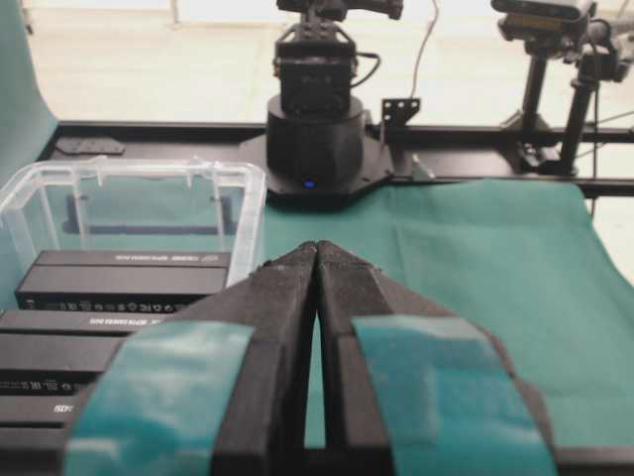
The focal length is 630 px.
Is the point at (609, 56) set back farther from the camera than the case seen at (129, 188)?
Yes
Looking at this photo, is the black frame rail seen at (475, 164) farther from the camera than the point at (42, 76)?
No
How far off is the point at (530, 207) from whoever took this picture?
Approximately 29.3 in.
Which one is closer up, the point at (489, 98) or the point at (422, 208)?
The point at (422, 208) is closer to the camera.
need distance the point at (473, 217) to the point at (609, 56)
Around 10.8 in.
Depth reading at the point at (473, 217)?
It's roughly 29.0 in from the lens.
